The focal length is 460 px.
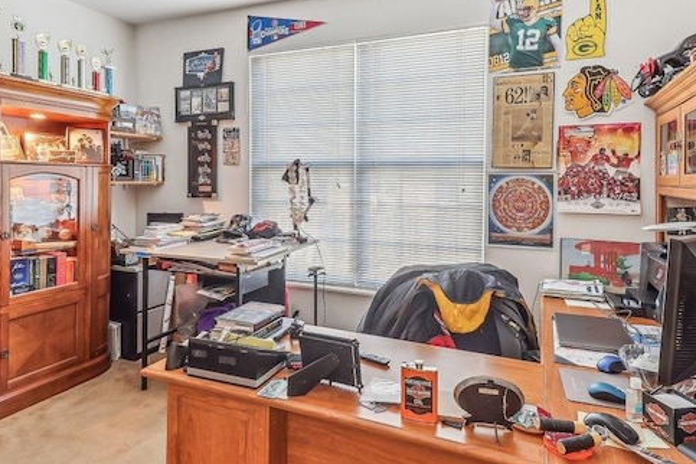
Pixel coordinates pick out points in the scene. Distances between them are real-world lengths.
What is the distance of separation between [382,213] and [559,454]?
7.99 feet

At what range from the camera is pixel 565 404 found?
129cm

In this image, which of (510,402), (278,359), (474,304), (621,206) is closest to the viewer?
(510,402)

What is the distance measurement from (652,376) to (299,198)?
99.2 inches

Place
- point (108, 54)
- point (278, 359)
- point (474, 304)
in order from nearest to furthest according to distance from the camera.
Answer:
point (278, 359) < point (474, 304) < point (108, 54)

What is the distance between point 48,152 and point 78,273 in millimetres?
822

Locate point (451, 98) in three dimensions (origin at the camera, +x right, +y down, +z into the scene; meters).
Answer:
(0.71, -0.91, 3.08)

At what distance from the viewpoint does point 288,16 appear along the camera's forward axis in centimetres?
353

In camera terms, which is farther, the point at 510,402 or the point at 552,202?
the point at 552,202

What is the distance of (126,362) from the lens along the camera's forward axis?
142 inches

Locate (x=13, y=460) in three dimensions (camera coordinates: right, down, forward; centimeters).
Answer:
(-162, 110, 237)

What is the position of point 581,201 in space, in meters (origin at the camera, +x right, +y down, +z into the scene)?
(1.43, -0.19, 2.78)

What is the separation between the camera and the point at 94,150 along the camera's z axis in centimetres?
327

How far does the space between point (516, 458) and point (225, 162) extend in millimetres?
3359

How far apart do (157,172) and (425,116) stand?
238cm

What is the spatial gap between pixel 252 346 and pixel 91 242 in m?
2.34

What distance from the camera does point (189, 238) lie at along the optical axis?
3.30 m

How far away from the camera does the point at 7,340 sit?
2784 mm

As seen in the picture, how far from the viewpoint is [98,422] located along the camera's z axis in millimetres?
2712

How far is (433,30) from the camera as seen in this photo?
3.07 metres

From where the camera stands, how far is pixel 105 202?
10.9 ft

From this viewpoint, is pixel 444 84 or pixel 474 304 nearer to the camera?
pixel 474 304

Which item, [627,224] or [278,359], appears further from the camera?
[627,224]
